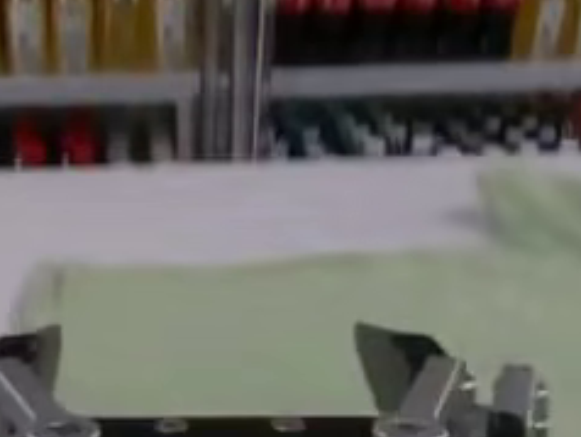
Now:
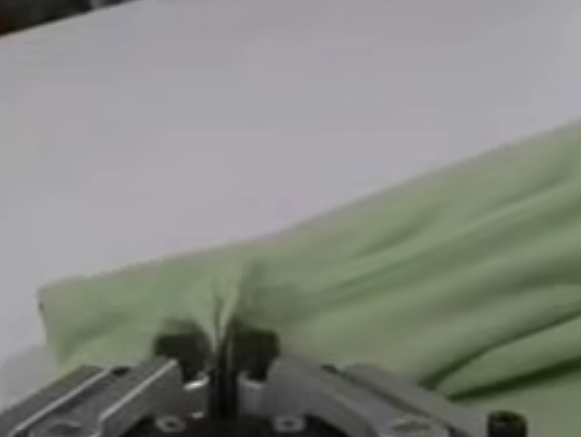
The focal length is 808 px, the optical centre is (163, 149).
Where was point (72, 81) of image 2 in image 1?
[104, 223]
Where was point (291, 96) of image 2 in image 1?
[250, 283]
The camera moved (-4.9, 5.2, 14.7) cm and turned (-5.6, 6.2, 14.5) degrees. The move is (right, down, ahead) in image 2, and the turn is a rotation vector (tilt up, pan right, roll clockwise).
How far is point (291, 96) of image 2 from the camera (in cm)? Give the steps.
Match in image 1: (250, 283)
Lens distortion: small
Corrected for the turn = (250, 283) rotated by (5.6, -6.2, -14.5) degrees = (183, 188)
Parallax in x = 183 - 291 = -108 px
Pixels from centre = 183 - 163 = 20 px
Depth = (focal length * move right - pixels from centre * move ahead) / parallax = (808 * (-4.9) - 20 * 14.7) / (-108) = (-3959.2 - 294) / (-108) = -4253.2 / (-108) = 39.4 cm
